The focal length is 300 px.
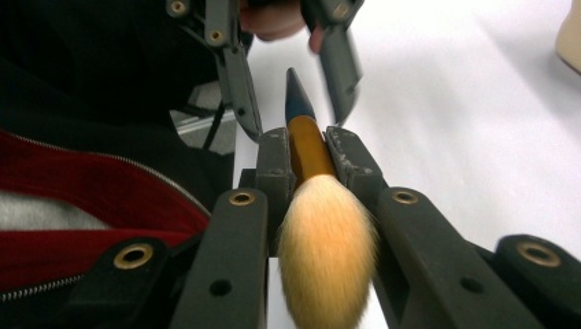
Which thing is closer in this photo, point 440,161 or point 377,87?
point 440,161

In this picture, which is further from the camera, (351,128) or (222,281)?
(351,128)

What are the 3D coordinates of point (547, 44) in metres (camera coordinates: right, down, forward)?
(0.222, -0.103, 0.255)

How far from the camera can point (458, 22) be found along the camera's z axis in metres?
0.306

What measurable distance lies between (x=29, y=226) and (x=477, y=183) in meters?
0.302

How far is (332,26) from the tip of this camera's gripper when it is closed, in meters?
0.074

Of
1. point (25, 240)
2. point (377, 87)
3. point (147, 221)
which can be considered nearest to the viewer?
point (25, 240)

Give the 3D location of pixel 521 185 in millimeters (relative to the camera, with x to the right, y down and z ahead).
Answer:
(153, 14, 195)

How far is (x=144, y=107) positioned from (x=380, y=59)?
0.866 feet

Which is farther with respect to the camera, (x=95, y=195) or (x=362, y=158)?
(x=95, y=195)

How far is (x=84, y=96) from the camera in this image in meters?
0.296

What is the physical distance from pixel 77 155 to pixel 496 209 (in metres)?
0.313

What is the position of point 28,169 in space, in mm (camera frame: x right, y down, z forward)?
(-185, 4, 209)

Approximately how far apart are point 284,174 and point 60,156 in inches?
9.29

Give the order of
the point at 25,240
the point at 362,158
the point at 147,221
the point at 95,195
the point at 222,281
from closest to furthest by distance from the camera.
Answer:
1. the point at 222,281
2. the point at 362,158
3. the point at 25,240
4. the point at 95,195
5. the point at 147,221

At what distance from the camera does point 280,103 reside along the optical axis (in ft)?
1.049

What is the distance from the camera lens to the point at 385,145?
24.6 cm

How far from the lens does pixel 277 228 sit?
0.081m

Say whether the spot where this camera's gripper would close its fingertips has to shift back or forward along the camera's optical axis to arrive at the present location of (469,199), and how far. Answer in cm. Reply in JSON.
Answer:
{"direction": "forward", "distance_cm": 8.8}

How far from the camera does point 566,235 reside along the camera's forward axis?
0.563 feet

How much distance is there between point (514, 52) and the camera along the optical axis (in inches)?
10.27

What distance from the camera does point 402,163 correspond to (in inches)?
9.13

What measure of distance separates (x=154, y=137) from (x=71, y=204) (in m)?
0.115

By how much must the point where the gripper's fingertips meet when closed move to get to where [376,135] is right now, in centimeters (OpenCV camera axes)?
(6.5, -3.2, 14.3)

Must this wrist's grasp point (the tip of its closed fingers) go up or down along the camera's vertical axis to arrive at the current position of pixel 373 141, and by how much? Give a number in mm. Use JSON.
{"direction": "up", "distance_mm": 25}

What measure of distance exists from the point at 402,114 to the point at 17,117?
1.034 ft

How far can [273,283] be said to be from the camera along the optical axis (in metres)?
0.207
